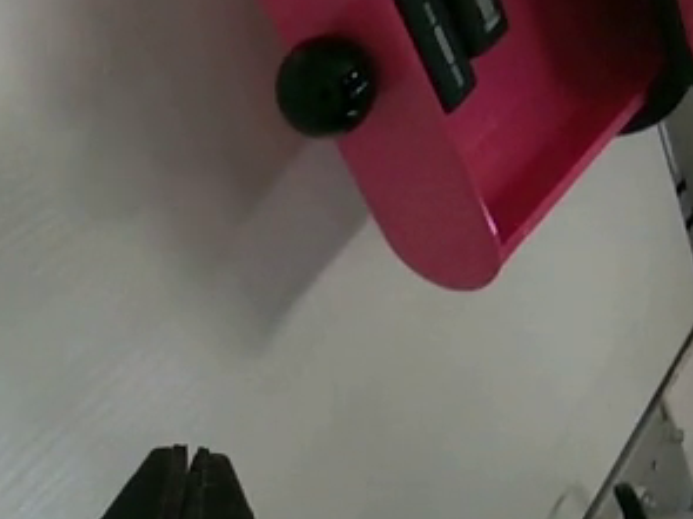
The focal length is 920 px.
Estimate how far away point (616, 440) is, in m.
0.56
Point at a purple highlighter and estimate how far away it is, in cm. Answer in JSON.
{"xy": [468, 10], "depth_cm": 31.9}
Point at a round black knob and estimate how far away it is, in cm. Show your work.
Location: (327, 85)
Edges: (278, 85), (377, 85)
Size in the image = 377 - 278 = 99 px
Real size ≈ 2.9 cm
Distance from the camera = focal length · real size / size in the image = 920 · 2.9 / 99 = 26.9 cm
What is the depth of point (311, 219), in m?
0.38
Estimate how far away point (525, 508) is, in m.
0.49
